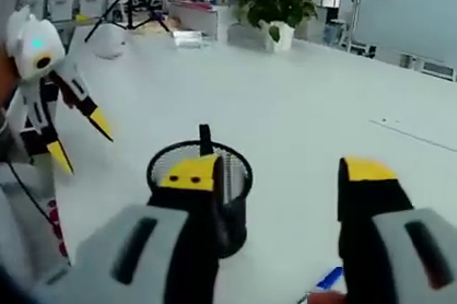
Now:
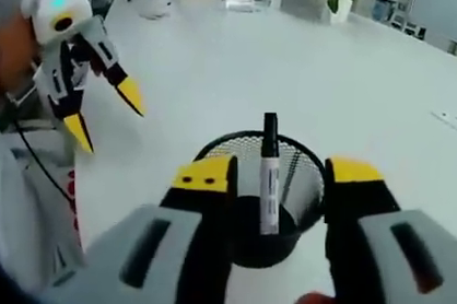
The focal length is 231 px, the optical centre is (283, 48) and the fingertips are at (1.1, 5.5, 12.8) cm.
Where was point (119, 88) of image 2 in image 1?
[91, 117]
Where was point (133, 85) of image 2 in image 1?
[102, 115]
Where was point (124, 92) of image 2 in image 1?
[96, 121]
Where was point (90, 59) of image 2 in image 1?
[63, 94]
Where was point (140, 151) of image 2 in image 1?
[112, 172]
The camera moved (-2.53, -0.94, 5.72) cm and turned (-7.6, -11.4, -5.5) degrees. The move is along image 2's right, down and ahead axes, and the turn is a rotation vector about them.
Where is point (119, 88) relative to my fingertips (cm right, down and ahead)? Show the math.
Same point in image 1: (91, 117)
Lens distortion: too large to triangulate
Depth by eye ≈ 20.5 cm
Right of the camera ≈ -18.2 cm
Down from the camera ≈ 4.4 cm
Offset = (right, down, depth) − fingertips = (-18.2, 4.4, 20.5) − (1.1, 5.5, 12.8) = (-19.3, -1.1, 7.7) cm
Would closing now pinch that exact spot? no
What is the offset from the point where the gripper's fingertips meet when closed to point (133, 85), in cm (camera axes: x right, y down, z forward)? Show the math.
Same point in image 1: (102, 115)
Lens distortion: too large to triangulate
Depth by eye ≈ 22.2 cm
Right of the camera ≈ -17.3 cm
Down from the camera ≈ 4.3 cm
Offset = (right, down, depth) − fingertips = (-17.3, 4.3, 22.2) − (1.1, 5.5, 12.8) = (-18.4, -1.2, 9.4) cm
Would closing now pinch that exact spot? no
